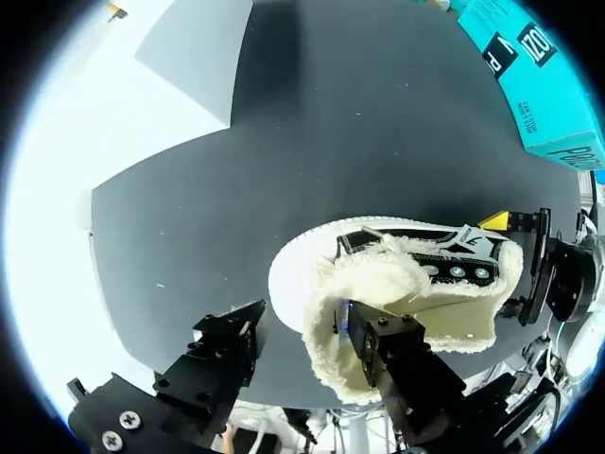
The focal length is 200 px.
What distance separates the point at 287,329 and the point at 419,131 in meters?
0.250

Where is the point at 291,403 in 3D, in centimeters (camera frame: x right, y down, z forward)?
(-2.4, 24.8, 21.1)

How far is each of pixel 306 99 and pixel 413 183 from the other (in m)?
0.134

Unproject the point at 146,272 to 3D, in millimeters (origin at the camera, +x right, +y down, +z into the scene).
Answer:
(-219, 55, 202)

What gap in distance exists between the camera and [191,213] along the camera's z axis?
0.188m

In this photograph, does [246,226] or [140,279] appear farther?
[140,279]

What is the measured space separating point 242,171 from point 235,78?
0.394ft

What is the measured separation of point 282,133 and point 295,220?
0.279ft

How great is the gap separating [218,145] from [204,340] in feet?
0.596

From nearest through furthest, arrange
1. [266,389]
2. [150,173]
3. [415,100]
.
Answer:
[415,100] < [150,173] < [266,389]

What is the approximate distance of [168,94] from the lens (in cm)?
9.1

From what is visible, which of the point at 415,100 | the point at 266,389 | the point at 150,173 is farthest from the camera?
the point at 266,389

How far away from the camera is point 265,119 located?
6.81 inches

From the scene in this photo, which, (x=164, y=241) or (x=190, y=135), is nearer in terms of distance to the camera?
(x=190, y=135)

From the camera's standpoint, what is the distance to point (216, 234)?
0.617 feet

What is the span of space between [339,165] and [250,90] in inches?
5.15

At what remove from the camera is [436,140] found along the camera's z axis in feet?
0.535

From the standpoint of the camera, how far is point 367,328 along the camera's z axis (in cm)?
8.2

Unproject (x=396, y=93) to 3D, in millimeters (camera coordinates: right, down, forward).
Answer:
(95, -149, 160)

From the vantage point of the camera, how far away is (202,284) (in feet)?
0.642

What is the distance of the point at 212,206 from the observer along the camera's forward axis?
185 millimetres

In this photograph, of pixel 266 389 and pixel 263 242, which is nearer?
pixel 263 242

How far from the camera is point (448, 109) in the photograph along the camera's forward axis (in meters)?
0.156
